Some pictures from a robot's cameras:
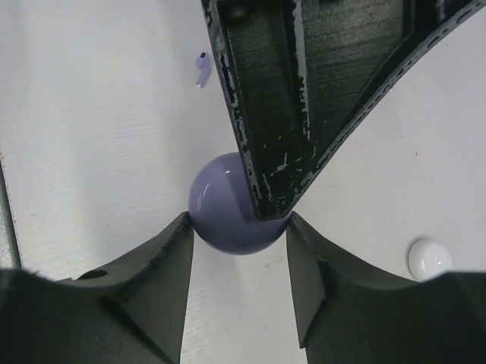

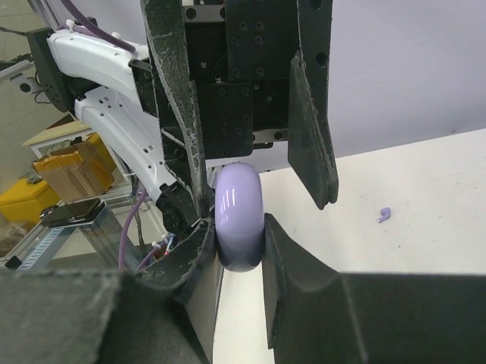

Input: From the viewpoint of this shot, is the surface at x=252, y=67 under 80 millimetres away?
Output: Nope.
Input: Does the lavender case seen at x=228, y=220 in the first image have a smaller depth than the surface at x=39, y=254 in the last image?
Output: Yep.
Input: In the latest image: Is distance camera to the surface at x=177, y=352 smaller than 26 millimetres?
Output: Nope.
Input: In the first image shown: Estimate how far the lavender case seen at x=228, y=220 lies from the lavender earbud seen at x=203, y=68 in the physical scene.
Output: 201 millimetres.
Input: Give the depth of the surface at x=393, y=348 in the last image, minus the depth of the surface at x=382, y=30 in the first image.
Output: -57 millimetres.
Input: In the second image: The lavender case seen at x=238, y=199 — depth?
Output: 117 millimetres.
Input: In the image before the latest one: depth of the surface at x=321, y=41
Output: 87 millimetres.
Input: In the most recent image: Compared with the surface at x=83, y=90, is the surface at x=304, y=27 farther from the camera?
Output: Nope.
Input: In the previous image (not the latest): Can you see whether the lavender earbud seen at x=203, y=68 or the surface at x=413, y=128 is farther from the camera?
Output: The surface at x=413, y=128.
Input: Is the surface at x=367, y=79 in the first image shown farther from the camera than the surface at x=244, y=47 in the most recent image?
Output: Nope.
